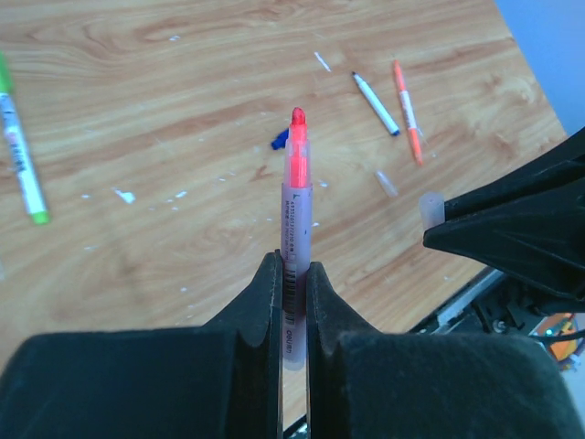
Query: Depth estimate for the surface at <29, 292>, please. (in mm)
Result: 242
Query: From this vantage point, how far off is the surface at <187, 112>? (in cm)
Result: 31.8
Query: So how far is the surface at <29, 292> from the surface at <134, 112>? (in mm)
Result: 158
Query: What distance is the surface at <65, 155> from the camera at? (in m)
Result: 0.270
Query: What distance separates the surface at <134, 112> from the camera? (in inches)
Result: 11.8
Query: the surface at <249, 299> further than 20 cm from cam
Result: no
